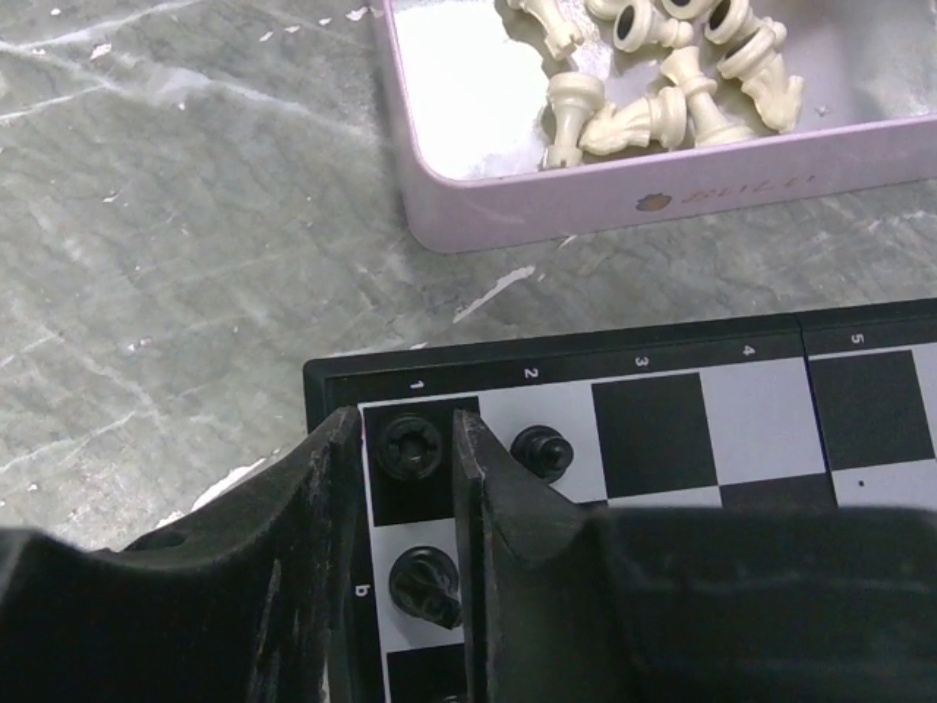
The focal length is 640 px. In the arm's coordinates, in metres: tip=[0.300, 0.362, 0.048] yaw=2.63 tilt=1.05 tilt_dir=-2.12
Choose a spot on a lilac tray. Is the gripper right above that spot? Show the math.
Lilac tray: at (917, 72)
Where the gripper would land: (404, 432)
Gap right in the image: about 0.170 m
Gap up in the image: about 0.120 m
Image right, in the arm's axes = (cos(yaw), sin(yaw)) = (cos(2.63), sin(2.63)) = (-0.872, 0.490)
Image up, in the arm's axes = (-sin(yaw), cos(yaw)) = (-0.490, -0.872)
Move = gap right * image right + gap up * image up = 0.170 * (-0.872, 0.490) + 0.120 * (-0.490, -0.872) = (-0.207, -0.021) m
Goal = tip + move = (0.300, 0.362) + (-0.207, -0.021) = (0.093, 0.341) m
Distance to move = sqrt((-0.207)^2 + (-0.021)^2) = 0.208 m
Lined up (within 0.02 m)? 0.208 >= 0.02, so no
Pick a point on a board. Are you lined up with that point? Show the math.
Board: at (855, 406)
Where the gripper would land: (404, 432)
Gap right in the image: about 0.128 m
Gap up in the image: about 0.007 m
Image right, in the arm's axes = (cos(yaw), sin(yaw)) = (cos(2.63), sin(2.63)) = (-0.872, 0.490)
Image up, in the arm's axes = (-sin(yaw), cos(yaw)) = (-0.490, -0.872)
Move = gap right * image right + gap up * image up = 0.128 * (-0.872, 0.490) + 0.007 * (-0.490, -0.872) = (-0.115, 0.057) m
Goal = tip + move = (0.300, 0.362) + (-0.115, 0.057) = (0.185, 0.419) m
Distance to move = sqrt((-0.115)^2 + 0.057^2) = 0.128 m
Lined up (within 0.02 m)? 0.128 >= 0.02, so no
